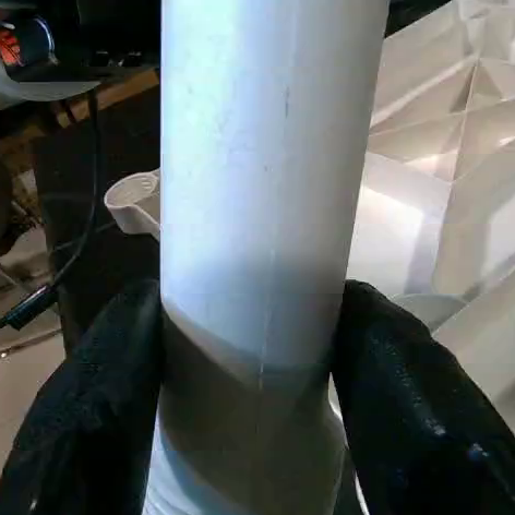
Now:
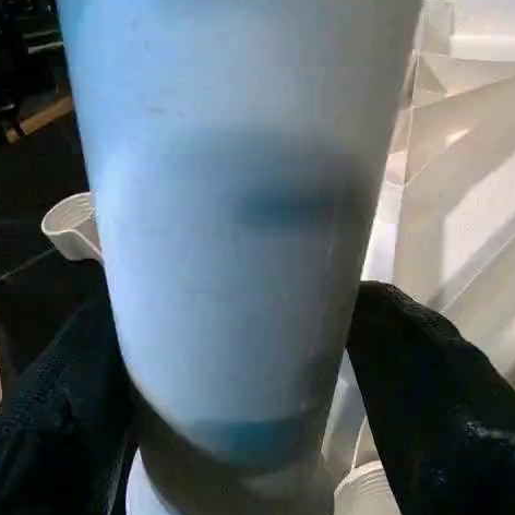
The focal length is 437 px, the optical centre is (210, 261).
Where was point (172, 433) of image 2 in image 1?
on the gripper
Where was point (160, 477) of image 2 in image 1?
on the gripper
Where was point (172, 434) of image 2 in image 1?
on the gripper
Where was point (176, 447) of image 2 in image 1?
on the gripper
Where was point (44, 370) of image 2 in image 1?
on the gripper
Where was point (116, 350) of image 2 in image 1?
on the gripper
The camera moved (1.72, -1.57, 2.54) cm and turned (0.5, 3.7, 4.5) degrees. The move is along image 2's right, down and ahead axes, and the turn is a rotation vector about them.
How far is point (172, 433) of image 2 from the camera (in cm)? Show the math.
Match in image 1: it moves with the camera, so can't triangulate
Estimated depth ≈ 8.0 cm
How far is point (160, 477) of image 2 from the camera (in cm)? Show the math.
Match in image 1: it moves with the camera, so can't triangulate
Estimated depth ≈ 9.0 cm
